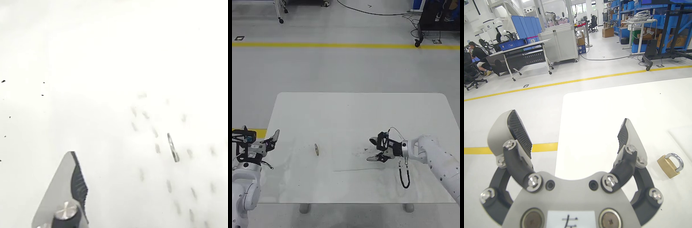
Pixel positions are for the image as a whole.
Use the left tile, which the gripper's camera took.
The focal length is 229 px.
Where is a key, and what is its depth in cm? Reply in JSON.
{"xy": [172, 147], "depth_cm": 17.1}
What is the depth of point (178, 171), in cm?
16.4
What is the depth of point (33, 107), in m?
0.197
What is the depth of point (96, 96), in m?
0.193
